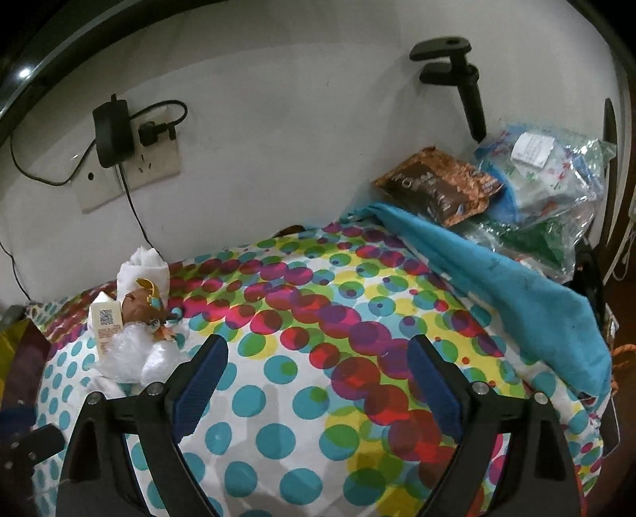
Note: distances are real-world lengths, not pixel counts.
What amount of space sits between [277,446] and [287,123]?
0.308 m

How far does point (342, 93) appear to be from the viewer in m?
0.239

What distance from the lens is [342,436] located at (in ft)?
0.414

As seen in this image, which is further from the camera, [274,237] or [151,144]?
[274,237]

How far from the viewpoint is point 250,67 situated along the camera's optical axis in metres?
0.196

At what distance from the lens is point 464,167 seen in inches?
9.58

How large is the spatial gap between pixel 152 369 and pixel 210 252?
208 mm

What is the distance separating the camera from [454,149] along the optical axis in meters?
0.316

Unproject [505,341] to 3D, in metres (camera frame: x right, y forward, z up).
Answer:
(0.162, 0.159, -0.061)

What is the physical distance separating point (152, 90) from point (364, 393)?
0.363 meters

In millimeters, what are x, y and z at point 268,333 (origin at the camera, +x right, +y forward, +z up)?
(-41, 196, -53)

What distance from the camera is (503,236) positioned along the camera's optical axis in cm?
19.6

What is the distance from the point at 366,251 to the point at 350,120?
0.549 ft

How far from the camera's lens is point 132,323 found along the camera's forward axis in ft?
0.459

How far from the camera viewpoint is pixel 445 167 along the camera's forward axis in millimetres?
260

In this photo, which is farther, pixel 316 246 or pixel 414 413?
pixel 316 246

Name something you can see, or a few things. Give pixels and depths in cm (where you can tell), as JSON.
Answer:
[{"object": "sock", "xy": [143, 267], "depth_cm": 19.5}, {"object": "carton", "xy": [105, 322]}, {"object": "brown snack bag", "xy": [437, 187], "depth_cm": 24.7}, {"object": "blue cloth", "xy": [497, 278], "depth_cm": 15.3}, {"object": "wall socket", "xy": [155, 163], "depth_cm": 22.3}]

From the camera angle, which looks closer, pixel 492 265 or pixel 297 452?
pixel 297 452
